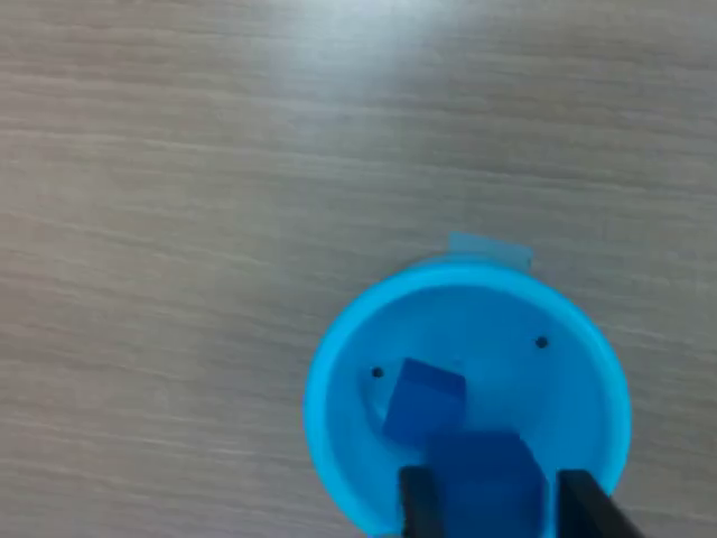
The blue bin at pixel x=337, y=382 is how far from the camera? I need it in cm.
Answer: Around 23.6 cm.
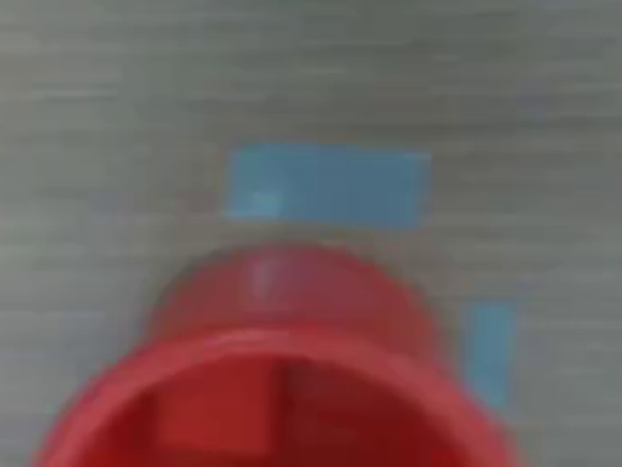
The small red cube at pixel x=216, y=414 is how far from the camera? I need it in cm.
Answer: Around 23.6 cm.
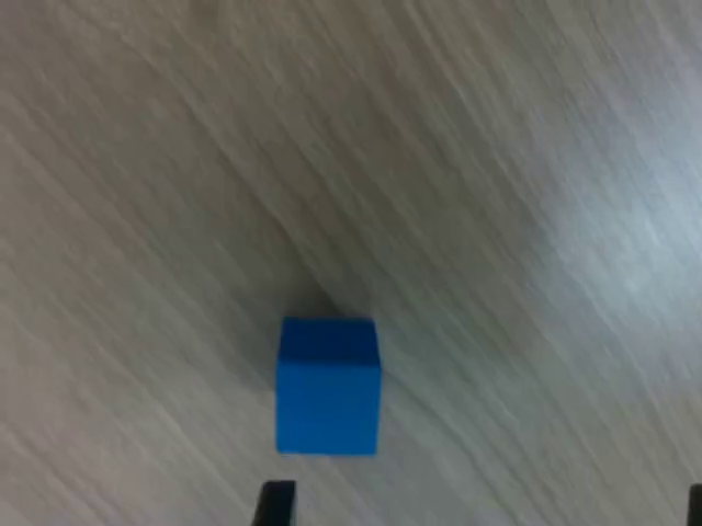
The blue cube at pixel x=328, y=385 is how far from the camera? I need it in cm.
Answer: Around 15.9 cm.
